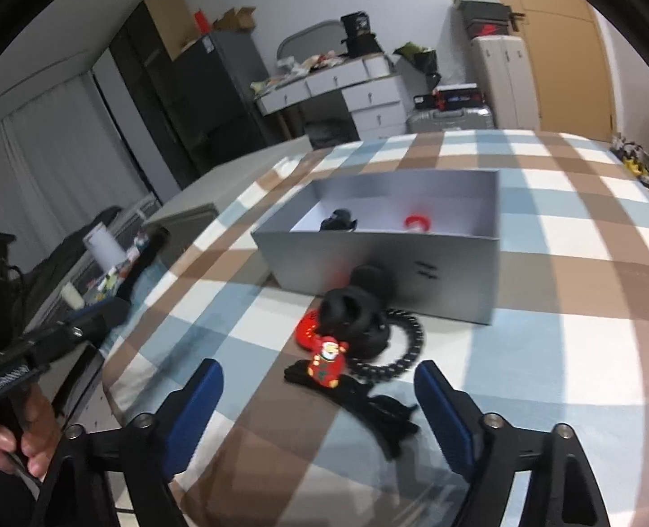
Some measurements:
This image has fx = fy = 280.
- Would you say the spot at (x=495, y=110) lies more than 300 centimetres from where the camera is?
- no
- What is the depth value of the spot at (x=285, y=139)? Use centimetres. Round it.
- The spot at (x=285, y=139) sits about 203 centimetres away.
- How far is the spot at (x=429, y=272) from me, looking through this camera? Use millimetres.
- 150 millimetres, roughly.
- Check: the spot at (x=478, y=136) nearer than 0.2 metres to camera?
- no
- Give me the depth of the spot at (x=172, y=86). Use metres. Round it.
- Depth: 1.79 metres.
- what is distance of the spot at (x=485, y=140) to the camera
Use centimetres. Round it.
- About 40 centimetres.
